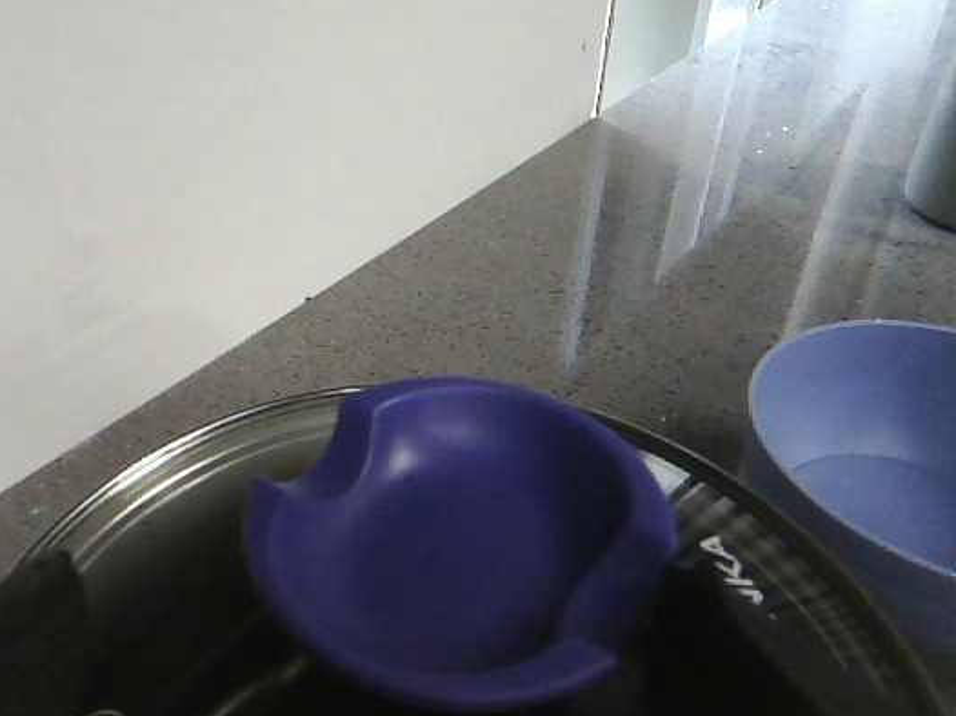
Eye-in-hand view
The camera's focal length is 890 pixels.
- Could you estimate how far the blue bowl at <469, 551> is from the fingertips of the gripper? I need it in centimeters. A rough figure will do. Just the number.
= 2
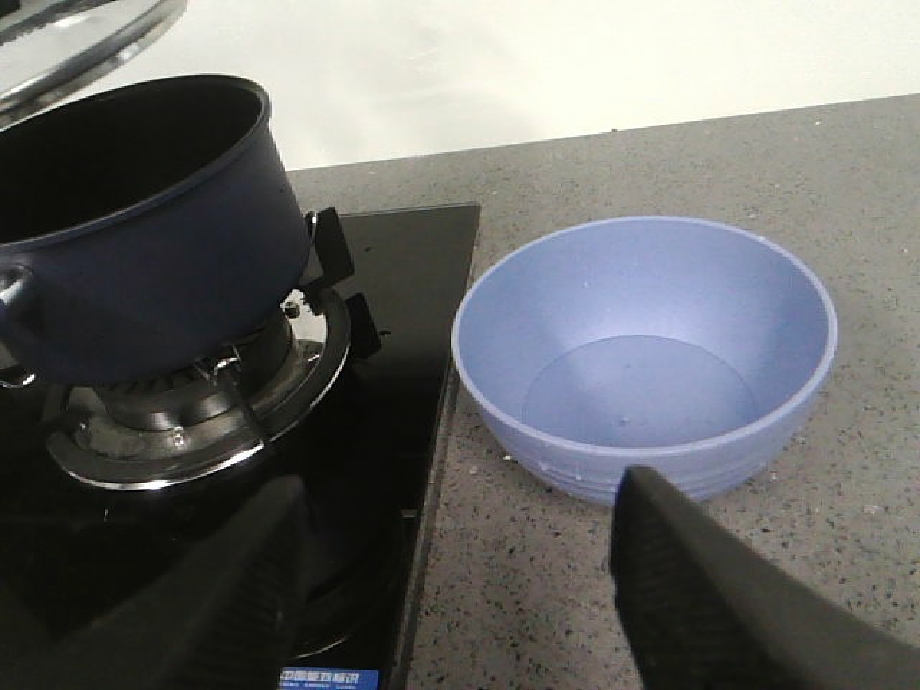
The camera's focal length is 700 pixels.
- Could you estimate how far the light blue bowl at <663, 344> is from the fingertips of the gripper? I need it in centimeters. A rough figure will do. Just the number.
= 27
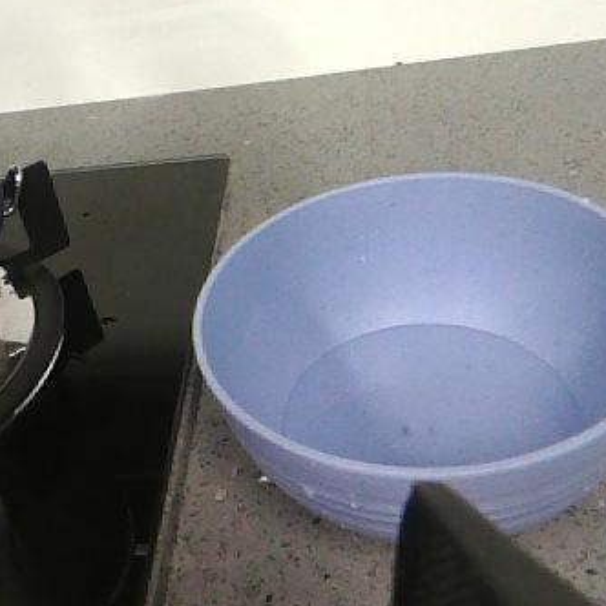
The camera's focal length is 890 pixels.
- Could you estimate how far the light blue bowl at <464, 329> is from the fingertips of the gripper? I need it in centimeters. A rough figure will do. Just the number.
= 27
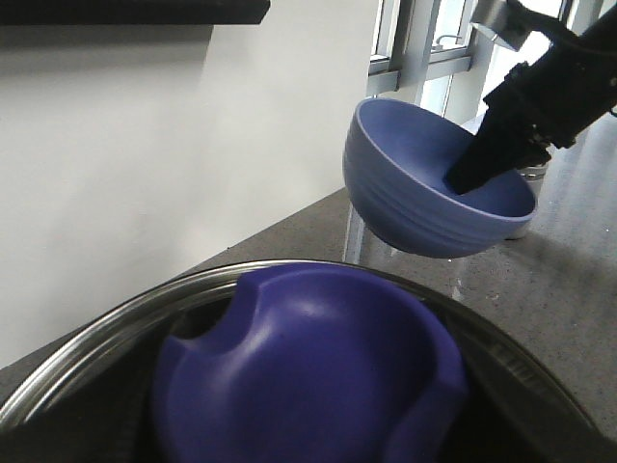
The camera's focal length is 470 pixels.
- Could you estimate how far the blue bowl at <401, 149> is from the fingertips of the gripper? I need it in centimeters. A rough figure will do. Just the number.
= 31
